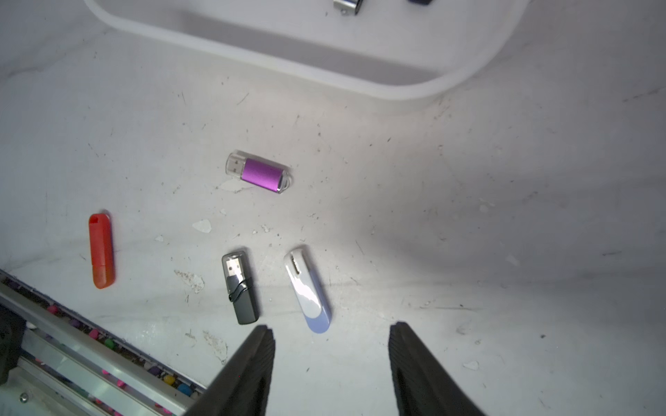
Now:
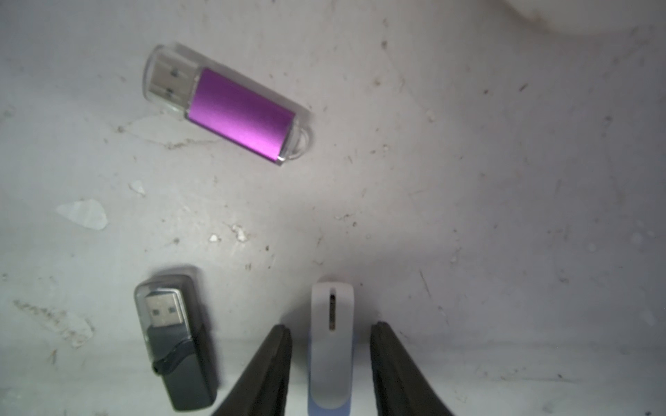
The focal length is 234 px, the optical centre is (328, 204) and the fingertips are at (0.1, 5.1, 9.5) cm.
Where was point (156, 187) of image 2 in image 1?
[230, 211]
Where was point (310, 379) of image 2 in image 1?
[300, 303]
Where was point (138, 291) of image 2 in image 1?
[223, 258]
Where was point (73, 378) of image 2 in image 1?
[194, 310]
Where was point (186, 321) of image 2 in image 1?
[243, 273]
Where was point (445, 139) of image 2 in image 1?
[355, 170]
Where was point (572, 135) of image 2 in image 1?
[422, 157]
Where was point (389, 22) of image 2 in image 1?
[320, 124]
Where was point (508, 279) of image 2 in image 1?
[407, 241]
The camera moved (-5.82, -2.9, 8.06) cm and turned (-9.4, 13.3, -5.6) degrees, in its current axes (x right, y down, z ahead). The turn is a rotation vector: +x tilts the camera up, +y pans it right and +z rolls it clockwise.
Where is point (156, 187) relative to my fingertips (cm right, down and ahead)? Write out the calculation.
Match in image 1: (230, 211)
Lens distortion: small
Without the rotation = (230, 211) rotated by (9.4, -13.3, 5.6) degrees = (158, 156)
Parallax in y = 156 - 187 = -31 px
Pixels from centre = 156 - 204 = -48 px
Depth = (focal length × move down - pixels from centre × move ahead) / parallax = (234 × (-2.9) - (-48) × 8.06) / (-31) = (-678.6 - (-386.88)) / (-31) = -291.72 / (-31) = 9.4 cm
Right of the camera = (x - centre x) × depth / focal length = (156 - 328) × 9.4 / 234 = -6.9 cm
Down from the camera = (y - centre y) × depth / focal length = (187 - 204) × 9.4 / 234 = -0.7 cm
Offset = (right, down, depth) - fingertips = (-6.9, -0.7, 9.4) - (0.1, 5.1, 9.5) = (-7.0, -5.8, -0.1) cm
Between the fingers? no
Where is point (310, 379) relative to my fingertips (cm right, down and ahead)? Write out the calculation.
Match in image 1: (300, 303)
Lens distortion: small
Without the rotation = (300, 303) rotated by (9.4, -13.3, 5.6) degrees = (237, 259)
Parallax in y = 259 - 379 = -120 px
Pixels from centre = 259 - 204 = 55 px
Depth = (focal length × move down - pixels from centre × move ahead) / parallax = (234 × (-2.9) - 55 × 8.06) / (-120) = (-678.6 - 443.3) / (-120) = -1121.9 / (-120) = 9.3 cm
Right of the camera ≈ -0.7 cm
Down from the camera ≈ 6.5 cm
Offset = (right, down, depth) - fingertips = (-0.7, 6.5, 9.3) - (0.1, 5.1, 9.5) = (-0.8, 1.4, -0.2) cm
Between the fingers? maybe
